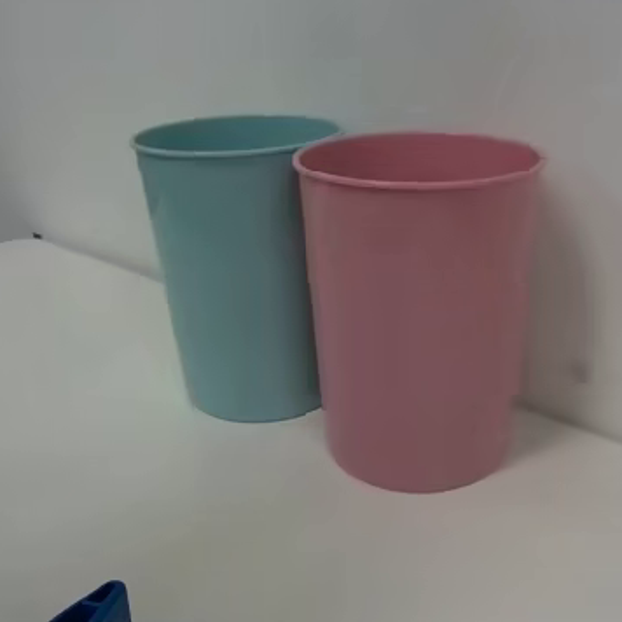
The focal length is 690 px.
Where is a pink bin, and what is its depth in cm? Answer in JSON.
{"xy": [416, 276], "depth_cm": 40.8}
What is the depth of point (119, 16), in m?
0.710
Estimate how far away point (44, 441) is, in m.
0.555
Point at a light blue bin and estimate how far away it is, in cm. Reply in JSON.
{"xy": [228, 222], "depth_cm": 48.5}
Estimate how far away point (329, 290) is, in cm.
44.5
